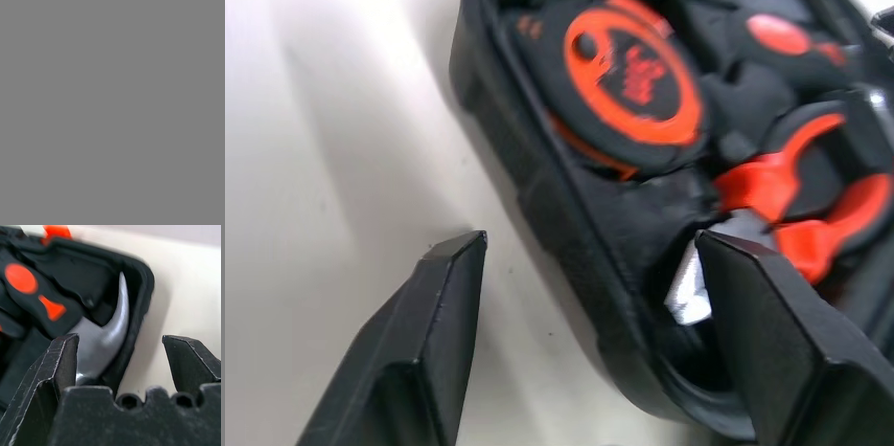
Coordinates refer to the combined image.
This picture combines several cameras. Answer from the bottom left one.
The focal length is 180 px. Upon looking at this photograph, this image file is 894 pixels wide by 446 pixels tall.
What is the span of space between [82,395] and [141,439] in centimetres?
2.0

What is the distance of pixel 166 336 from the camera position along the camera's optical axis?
0.100 m

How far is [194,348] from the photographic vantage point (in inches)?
2.91

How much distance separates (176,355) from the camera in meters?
0.086

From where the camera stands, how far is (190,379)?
7.4 cm

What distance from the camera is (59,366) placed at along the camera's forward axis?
0.218ft

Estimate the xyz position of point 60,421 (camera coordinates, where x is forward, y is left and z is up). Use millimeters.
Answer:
(46, 13, -22)

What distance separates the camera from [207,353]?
71mm

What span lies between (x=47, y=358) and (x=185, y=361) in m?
0.057

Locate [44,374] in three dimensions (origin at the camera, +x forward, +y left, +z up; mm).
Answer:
(62, 23, -13)

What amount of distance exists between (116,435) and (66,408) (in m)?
0.015

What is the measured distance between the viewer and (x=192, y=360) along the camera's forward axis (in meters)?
0.073

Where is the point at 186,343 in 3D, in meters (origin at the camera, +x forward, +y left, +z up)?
(0.078, -0.033, -0.003)

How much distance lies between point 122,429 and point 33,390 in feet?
0.099

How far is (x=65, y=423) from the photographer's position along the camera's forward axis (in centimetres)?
4.6

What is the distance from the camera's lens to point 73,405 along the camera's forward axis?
0.164 ft

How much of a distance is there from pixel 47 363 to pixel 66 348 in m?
0.012

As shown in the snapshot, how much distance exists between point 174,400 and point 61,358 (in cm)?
4.2
